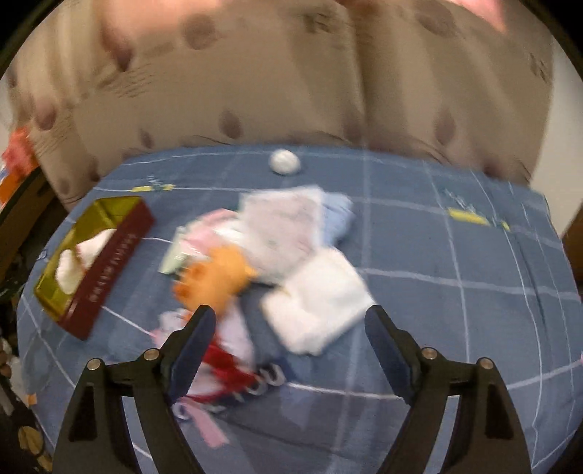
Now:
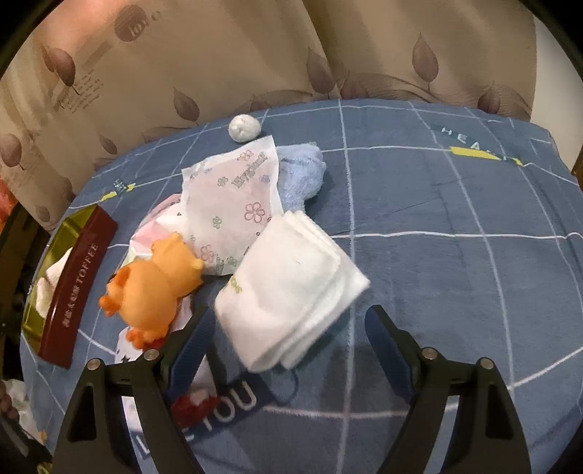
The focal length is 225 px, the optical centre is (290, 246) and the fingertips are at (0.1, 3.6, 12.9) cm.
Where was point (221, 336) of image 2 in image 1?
[264, 328]
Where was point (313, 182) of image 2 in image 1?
[343, 227]
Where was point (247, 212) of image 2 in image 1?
[295, 241]
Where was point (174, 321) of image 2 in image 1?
[224, 313]
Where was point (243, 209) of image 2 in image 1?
[291, 238]
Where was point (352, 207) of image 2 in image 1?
[367, 249]
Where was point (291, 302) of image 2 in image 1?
[327, 309]
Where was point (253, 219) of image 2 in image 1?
[298, 247]
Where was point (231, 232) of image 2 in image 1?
[281, 254]
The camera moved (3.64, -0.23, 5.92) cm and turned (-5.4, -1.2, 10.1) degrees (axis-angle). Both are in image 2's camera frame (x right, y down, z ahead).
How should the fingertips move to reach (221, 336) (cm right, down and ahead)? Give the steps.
Match in image 1: (264, 328)
Lens distortion: too large to triangulate
Depth by eye ≈ 14.5 cm
Right of the camera ≈ -4.9 cm
Down from the camera ≈ 6.4 cm
From the fingertips = (right, down, depth) - fingertips = (-4.9, 6.4, 14.5) - (0.1, 3.6, 12.9) = (-5.0, 2.8, 1.6) cm
Would closing now pinch that exact spot? no
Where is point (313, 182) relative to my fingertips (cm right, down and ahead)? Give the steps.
Match in image 1: (343, 227)
Lens distortion: small
Corrected for the turn = (343, 227) rotated by (5.4, 1.2, -10.1) degrees = (343, 196)
Parallax in x = 343 - 313 = 30 px
Pixels from centre = 343 - 290 = 53 px
Depth = (focal length · move right - pixels from centre · move ahead) / parallax = (225 · 3.64 - 53 · 5.92) / 30 = (819 - 313.76) / 30 = 505.24 / 30 = 16.8 cm
Right of the camera = (x - centre x) · depth / focal length = (313 - 290) · 16.8 / 225 = 1.7 cm
Down from the camera = (y - centre y) · depth / focal length = (182 - 246) · 16.8 / 225 = -4.8 cm
From the fingertips = (right, down, depth) - fingertips = (1.7, -4.8, 16.8) - (0.1, 3.6, 12.9) = (1.6, -8.4, 3.9) cm
Would closing now pinch that exact spot? no
